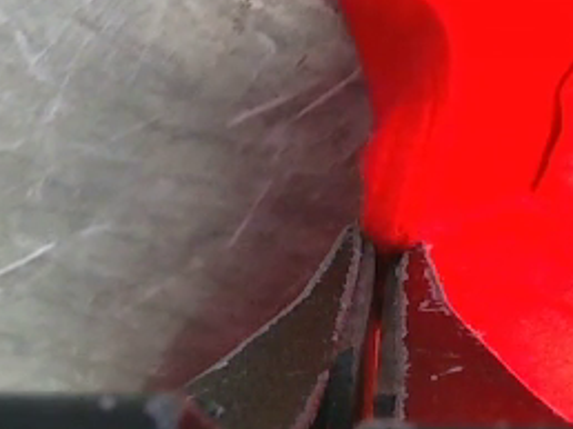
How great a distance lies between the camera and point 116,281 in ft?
0.730

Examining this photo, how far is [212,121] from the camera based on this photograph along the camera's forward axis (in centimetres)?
20.8

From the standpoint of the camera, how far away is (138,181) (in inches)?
8.29

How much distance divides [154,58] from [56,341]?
0.076m

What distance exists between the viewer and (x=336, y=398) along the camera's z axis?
0.081 metres

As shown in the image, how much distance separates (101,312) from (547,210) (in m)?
0.124

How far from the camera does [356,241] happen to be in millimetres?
137

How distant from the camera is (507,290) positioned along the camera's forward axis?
23.2 centimetres

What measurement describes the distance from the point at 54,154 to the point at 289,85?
55mm

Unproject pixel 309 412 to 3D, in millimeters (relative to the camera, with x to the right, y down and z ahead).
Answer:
(2, 17, 76)

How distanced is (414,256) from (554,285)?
0.128 metres

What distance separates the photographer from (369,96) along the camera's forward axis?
0.705 feet

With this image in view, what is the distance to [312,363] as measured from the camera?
9.0 centimetres

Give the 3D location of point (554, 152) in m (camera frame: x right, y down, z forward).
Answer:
(0.075, -0.017, 0.236)

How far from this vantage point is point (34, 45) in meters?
0.188

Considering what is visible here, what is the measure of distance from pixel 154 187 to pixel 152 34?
38mm

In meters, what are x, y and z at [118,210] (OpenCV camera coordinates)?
(-0.039, -0.001, 0.213)

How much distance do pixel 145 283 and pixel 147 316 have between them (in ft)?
0.034
